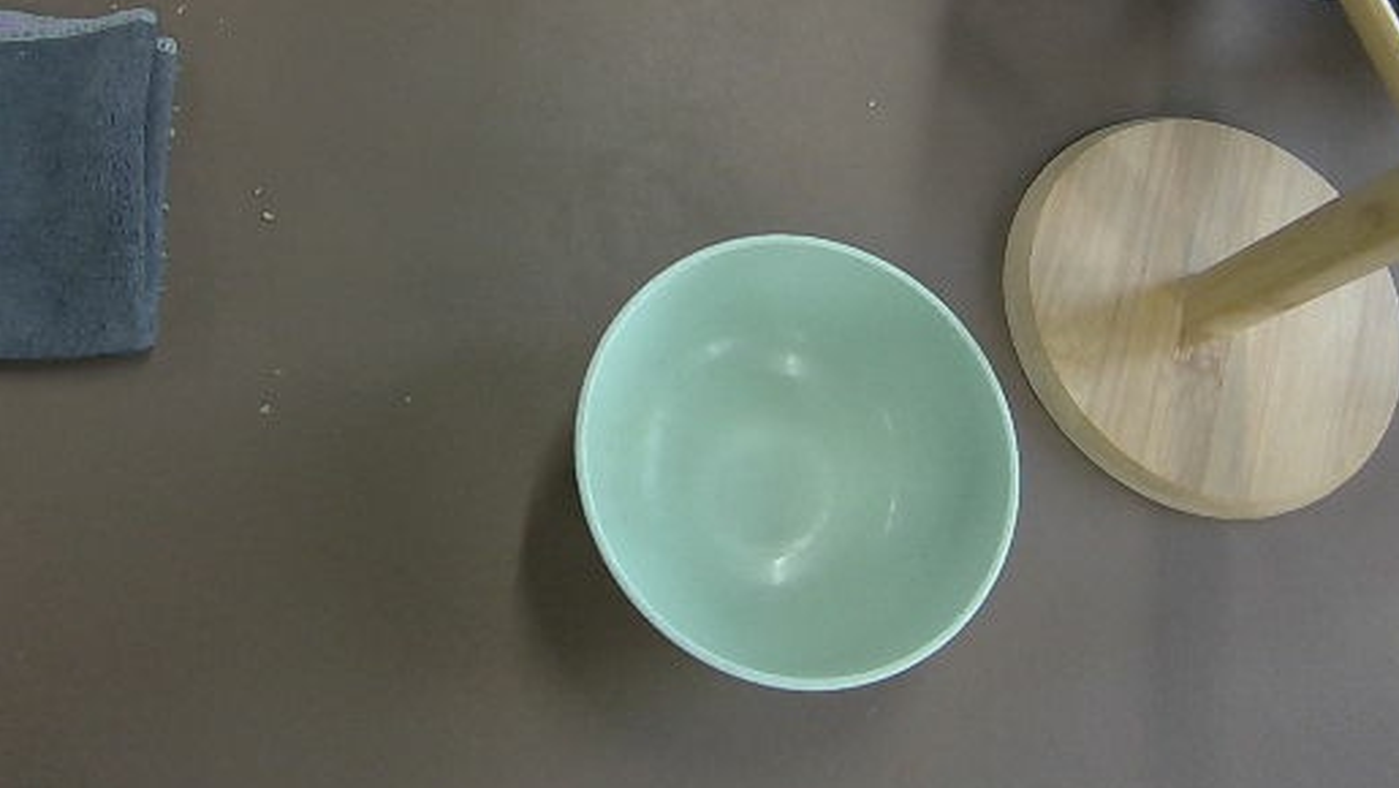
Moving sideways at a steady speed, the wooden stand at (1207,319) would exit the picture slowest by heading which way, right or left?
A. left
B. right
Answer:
A
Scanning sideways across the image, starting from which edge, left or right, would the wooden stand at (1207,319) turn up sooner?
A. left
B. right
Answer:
B
